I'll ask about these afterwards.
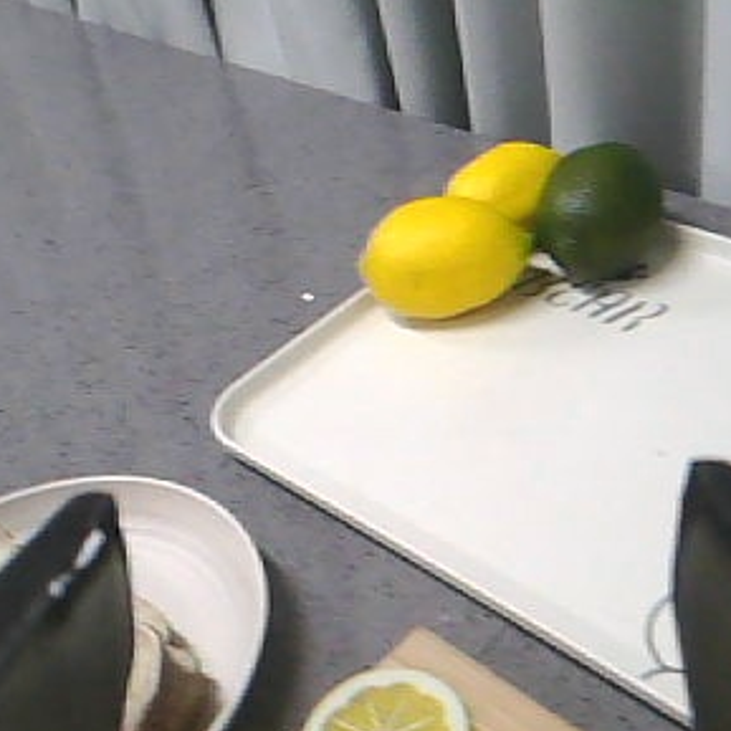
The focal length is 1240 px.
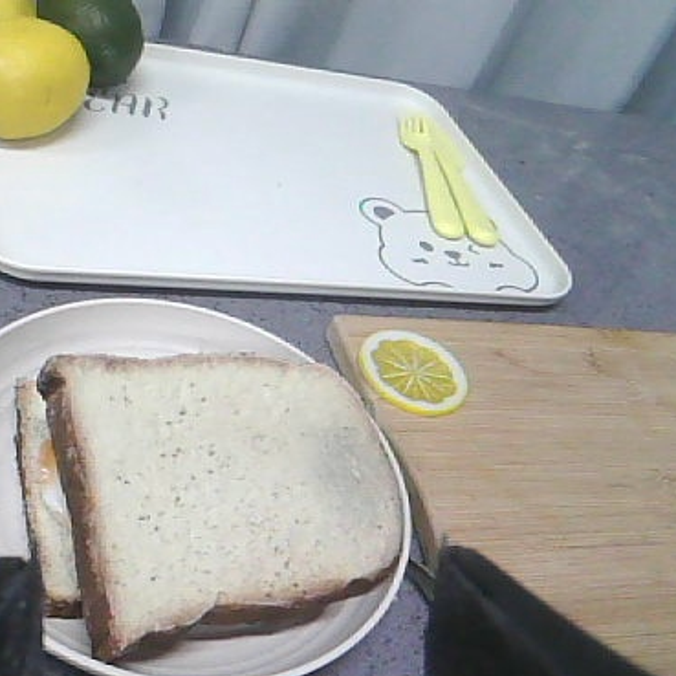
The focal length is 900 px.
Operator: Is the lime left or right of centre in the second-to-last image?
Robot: right
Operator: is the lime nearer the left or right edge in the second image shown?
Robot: left
